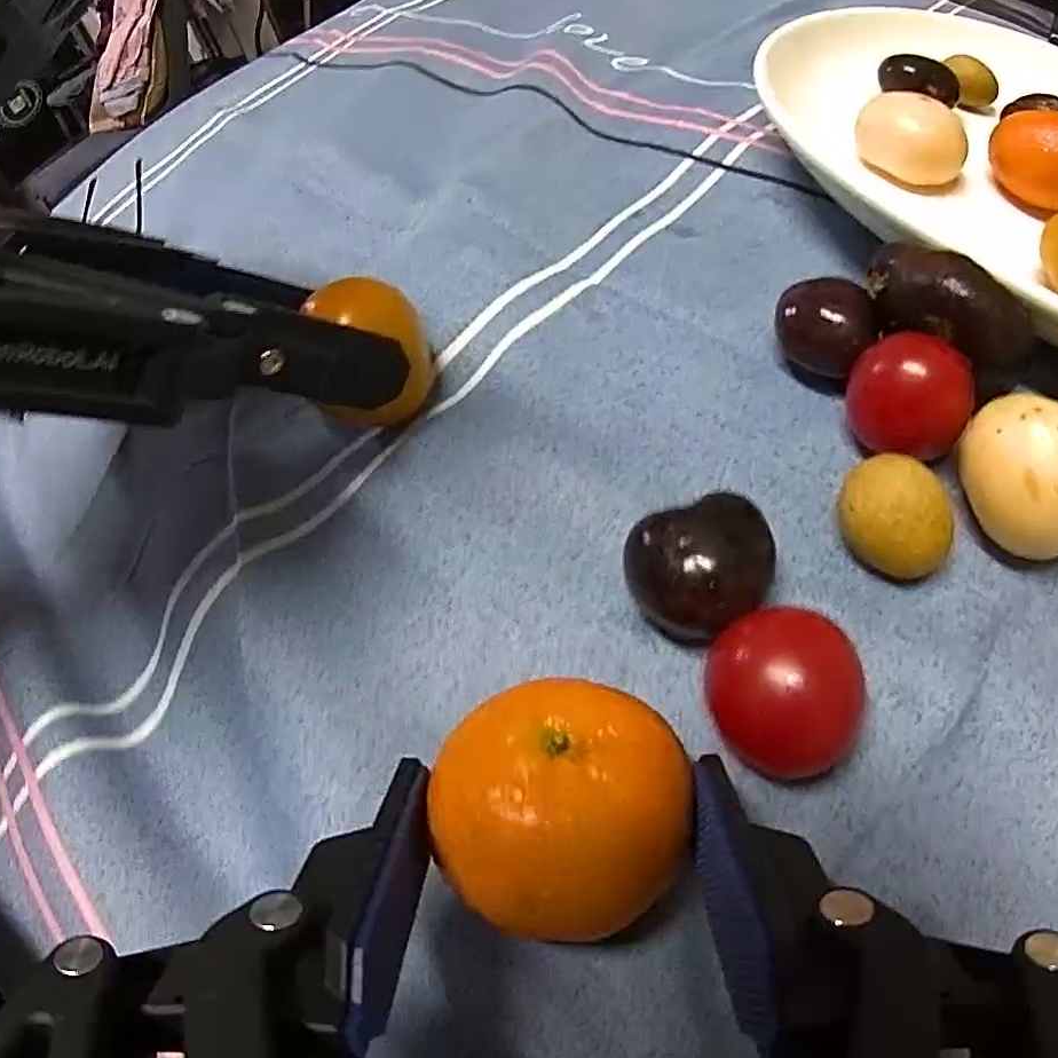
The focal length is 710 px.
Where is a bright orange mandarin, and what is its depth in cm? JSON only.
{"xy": [563, 788], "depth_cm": 10.0}
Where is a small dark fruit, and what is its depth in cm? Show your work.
Pixel: (697, 566)
Edge pixels: (632, 593), (775, 544)
Size in the image = √((775 - 632)² + (593 - 544)²) = 151 px
Real size ≈ 3.0 cm
Depth = focal length · real size / size in the image = 710 · 3.0 / 151 = 14.1 cm
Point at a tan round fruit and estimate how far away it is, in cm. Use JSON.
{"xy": [894, 514], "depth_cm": 13.6}
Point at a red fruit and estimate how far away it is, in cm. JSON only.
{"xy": [907, 385], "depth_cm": 14.3}
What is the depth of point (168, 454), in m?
0.197
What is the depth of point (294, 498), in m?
0.181
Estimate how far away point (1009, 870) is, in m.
0.112
